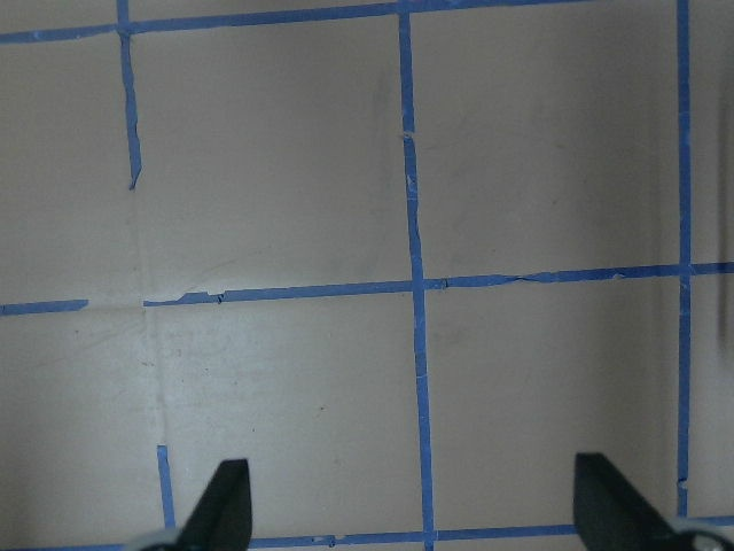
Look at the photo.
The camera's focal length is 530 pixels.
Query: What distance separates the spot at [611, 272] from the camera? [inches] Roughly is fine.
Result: about 19 inches
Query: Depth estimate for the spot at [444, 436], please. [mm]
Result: about 494 millimeters
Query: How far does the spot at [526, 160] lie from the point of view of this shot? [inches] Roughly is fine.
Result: about 18 inches
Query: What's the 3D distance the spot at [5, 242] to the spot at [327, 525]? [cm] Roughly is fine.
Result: about 40 centimeters
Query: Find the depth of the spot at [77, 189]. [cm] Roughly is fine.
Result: about 48 centimeters
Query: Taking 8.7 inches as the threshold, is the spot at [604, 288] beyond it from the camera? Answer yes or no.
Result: yes
